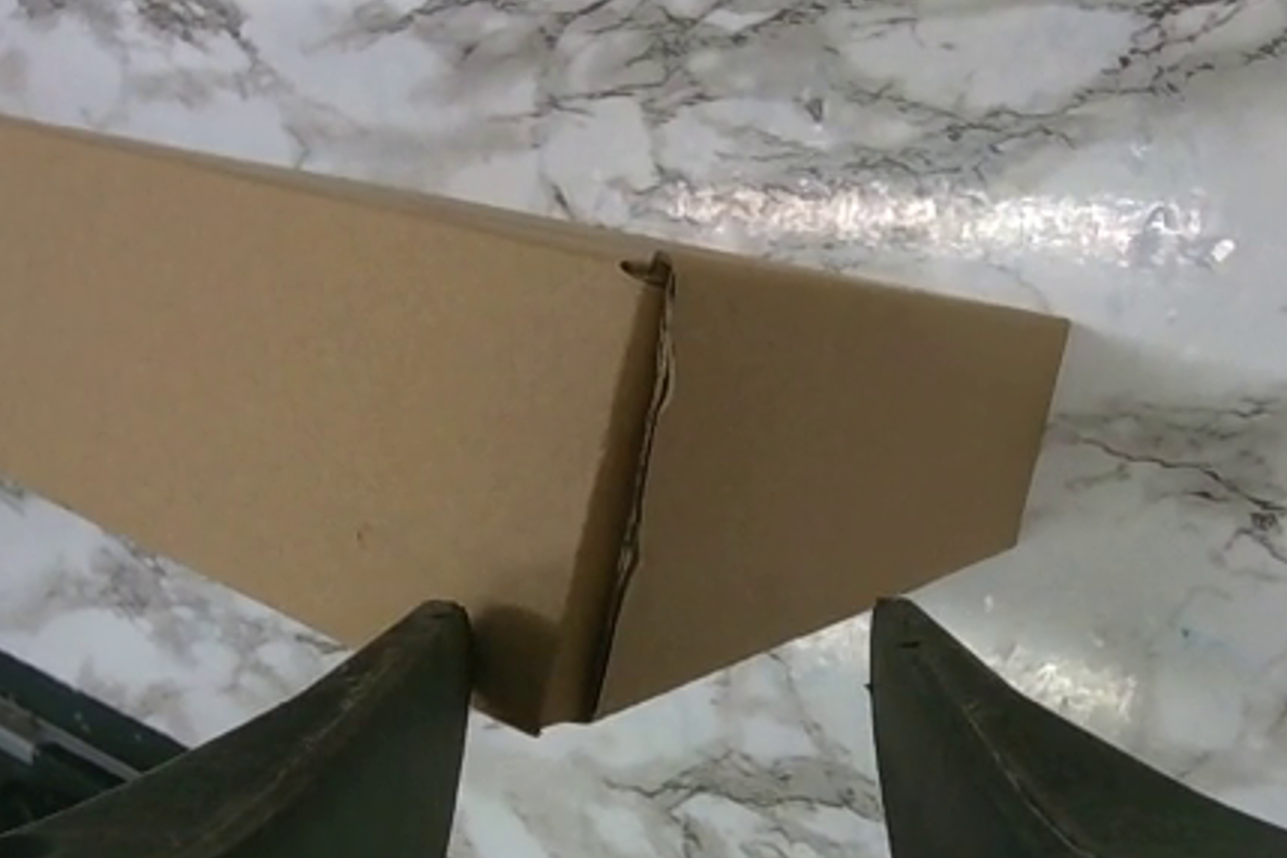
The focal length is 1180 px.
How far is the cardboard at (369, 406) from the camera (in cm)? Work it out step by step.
Real span ≈ 6.1 cm
Opposite edges: (326, 631), (410, 195)
Span in pixels = √((410 − 326)² + (631 − 195)²) = 444 px
Distance = focal length × real span ÷ span in pixels = 1180 × 6.1 ÷ 444 = 16.2 cm
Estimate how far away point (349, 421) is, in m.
0.161
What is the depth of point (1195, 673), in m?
0.285
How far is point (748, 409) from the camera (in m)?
0.162
